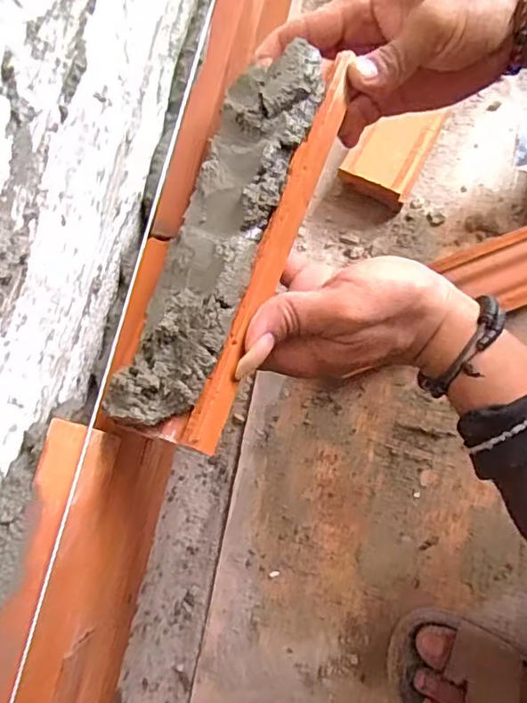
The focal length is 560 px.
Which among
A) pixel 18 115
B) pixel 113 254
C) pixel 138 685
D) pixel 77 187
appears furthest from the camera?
pixel 138 685

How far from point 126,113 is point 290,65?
0.090 meters

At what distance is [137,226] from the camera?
333mm

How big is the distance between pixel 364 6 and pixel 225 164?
125mm

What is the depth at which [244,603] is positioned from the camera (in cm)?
45.3

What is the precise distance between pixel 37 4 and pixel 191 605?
423mm

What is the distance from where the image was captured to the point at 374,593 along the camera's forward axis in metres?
0.453

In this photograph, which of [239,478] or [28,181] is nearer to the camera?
[28,181]

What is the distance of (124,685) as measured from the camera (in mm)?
451

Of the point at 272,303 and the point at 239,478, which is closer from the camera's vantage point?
the point at 272,303

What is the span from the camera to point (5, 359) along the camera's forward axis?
220 millimetres

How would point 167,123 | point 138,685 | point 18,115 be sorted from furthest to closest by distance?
point 138,685 > point 167,123 > point 18,115

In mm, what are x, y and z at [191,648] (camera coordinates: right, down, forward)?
(-58, 239, 451)

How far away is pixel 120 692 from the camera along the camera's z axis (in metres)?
0.451

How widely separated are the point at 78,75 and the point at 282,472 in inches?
13.30

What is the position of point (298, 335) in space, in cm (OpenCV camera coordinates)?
(1.7, -0.7, 26.8)

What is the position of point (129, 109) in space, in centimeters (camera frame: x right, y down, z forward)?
(-6.9, -12.4, 28.7)

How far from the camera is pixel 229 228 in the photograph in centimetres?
27.8

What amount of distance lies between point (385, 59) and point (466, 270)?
0.223m

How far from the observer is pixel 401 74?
1.011 ft

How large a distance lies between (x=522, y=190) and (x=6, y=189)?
46.4cm

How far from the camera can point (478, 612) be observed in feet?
1.478

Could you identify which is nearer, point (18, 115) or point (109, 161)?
point (18, 115)
